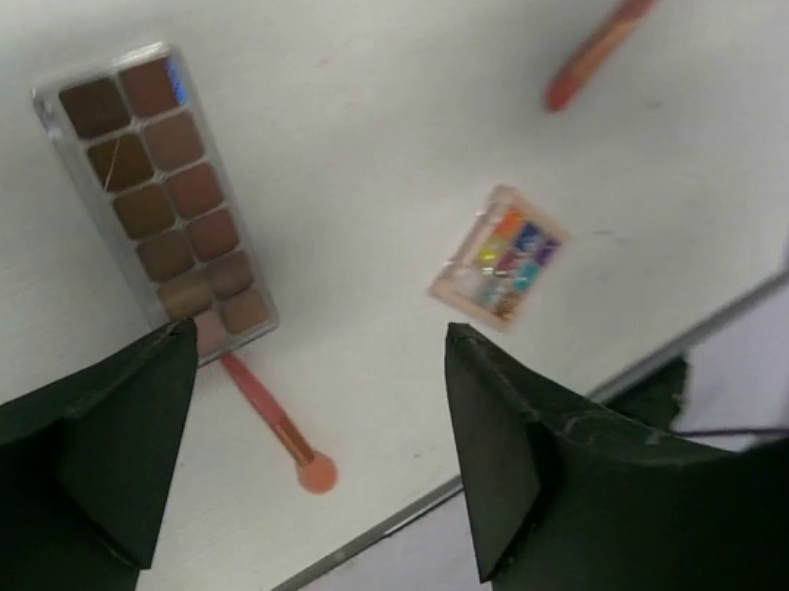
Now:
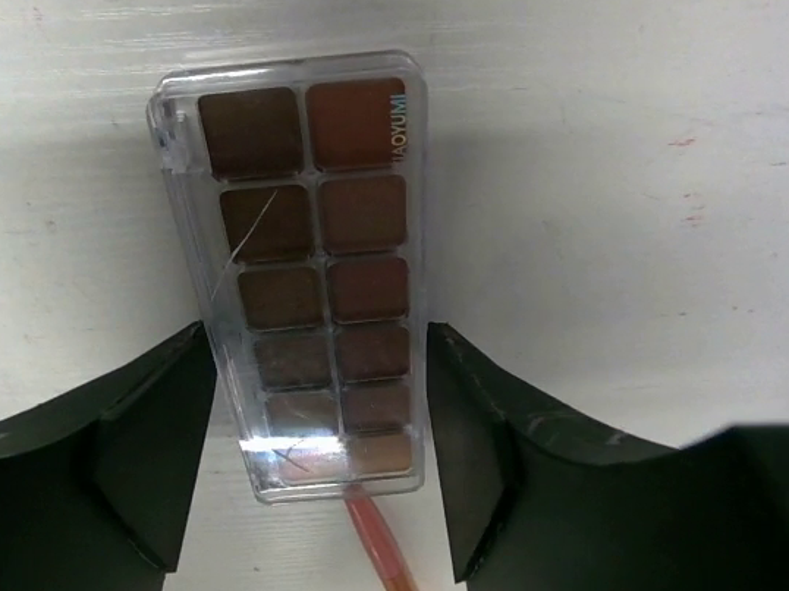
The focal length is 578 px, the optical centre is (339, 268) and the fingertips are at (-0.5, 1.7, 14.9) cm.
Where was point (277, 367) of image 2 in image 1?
[157, 262]
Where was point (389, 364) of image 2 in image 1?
[227, 239]
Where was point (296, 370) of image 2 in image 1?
[170, 260]
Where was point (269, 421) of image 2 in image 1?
[162, 305]
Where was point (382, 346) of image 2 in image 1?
[218, 228]
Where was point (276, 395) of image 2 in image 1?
[162, 284]
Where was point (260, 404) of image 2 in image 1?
[152, 292]
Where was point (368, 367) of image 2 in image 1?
[215, 245]
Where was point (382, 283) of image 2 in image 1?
[201, 184]
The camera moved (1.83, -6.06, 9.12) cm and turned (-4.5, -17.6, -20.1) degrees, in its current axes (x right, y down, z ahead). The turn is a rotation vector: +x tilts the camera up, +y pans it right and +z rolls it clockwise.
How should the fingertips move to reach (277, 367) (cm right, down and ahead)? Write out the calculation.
In image 1: (157, 262)
Lens distortion: small
Corrected for the turn = (157, 262) rotated by (4.5, 17.6, 20.1) degrees = (357, 189)
Shift in y = 189 - 367 = -178 px
Pixels from centre = 189 - 268 = -79 px
Depth = (focal length × move down - pixels from centre × move ahead) / shift = (578 × (-6.06) - (-79) × 9.12) / (-178) = (-3502.68 - (-720.48)) / (-178) = -2782.2 / (-178) = 15.6 cm
Right of the camera = (x - centre x) × depth / focal length = (277 - 339) × 15.6 / 578 = -1.7 cm
Down from the camera = (y - centre y) × depth / focal length = (367 - 268) × 15.6 / 578 = 2.7 cm
From the fingertips = (right, down, depth) - fingertips = (-1.7, 2.7, 15.6) - (-0.5, 1.7, 14.9) = (-1.2, 1.0, 0.7) cm
Is that point where the fingertips would close? maybe
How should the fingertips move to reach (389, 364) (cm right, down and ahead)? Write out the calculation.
In image 1: (227, 239)
Lens distortion: small
Corrected for the turn = (227, 239) rotated by (4.5, 17.6, 20.1) degrees = (427, 188)
Shift in y = 188 - 364 = -176 px
Pixels from centre = 188 - 268 = -80 px
Depth = (focal length × move down - pixels from centre × move ahead) / shift = (578 × (-6.06) - (-80) × 9.12) / (-176) = (-3502.68 - (-729.6)) / (-176) = -2773.08 / (-176) = 15.8 cm
Right of the camera = (x - centre x) × depth / focal length = (389 - 339) × 15.8 / 578 = 1.4 cm
Down from the camera = (y - centre y) × depth / focal length = (364 - 268) × 15.8 / 578 = 2.6 cm
From the fingertips = (right, down, depth) - fingertips = (1.4, 2.6, 15.8) - (-0.5, 1.7, 14.9) = (1.9, 0.9, 0.9) cm
Is that point where the fingertips would close? maybe
